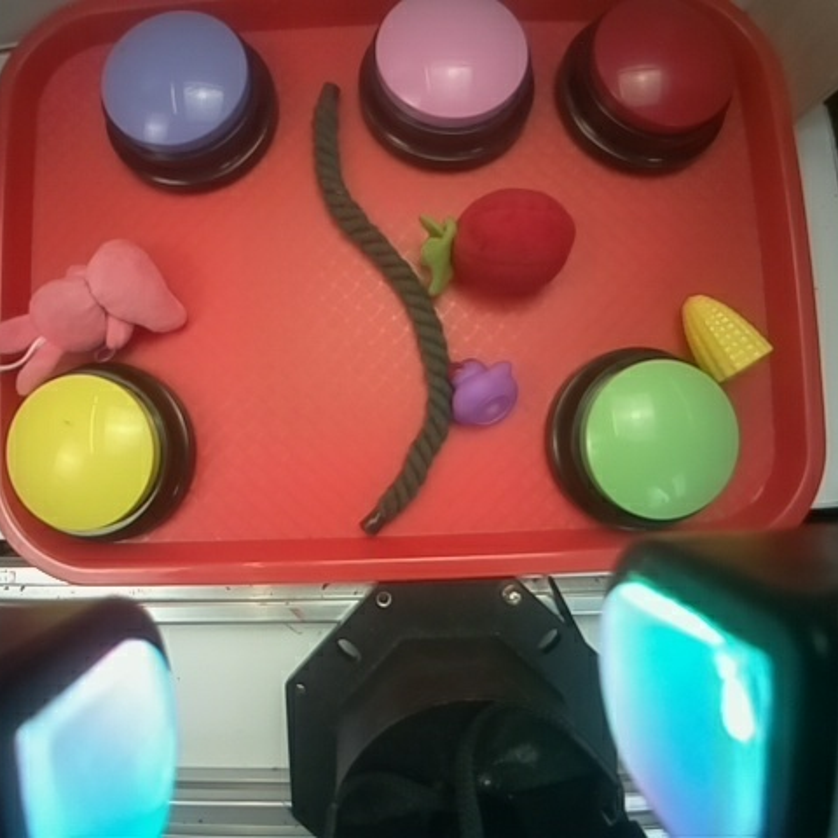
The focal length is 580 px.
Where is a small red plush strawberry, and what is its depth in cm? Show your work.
Location: (512, 241)
Endpoints: (424, 243), (573, 240)
Size in pixels = √((573 − 424)² + (243 − 240)²) = 149 px
Real size ≈ 6.6 cm
Distance = focal length × real size ÷ size in pixels = 580 × 6.6 ÷ 149 = 25.7 cm
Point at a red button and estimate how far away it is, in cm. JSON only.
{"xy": [662, 67], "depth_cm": 25.6}
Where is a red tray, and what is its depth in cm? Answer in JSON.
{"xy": [281, 350], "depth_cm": 28.5}
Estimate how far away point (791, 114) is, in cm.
28.1
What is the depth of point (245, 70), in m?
0.261
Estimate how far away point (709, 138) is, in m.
0.277
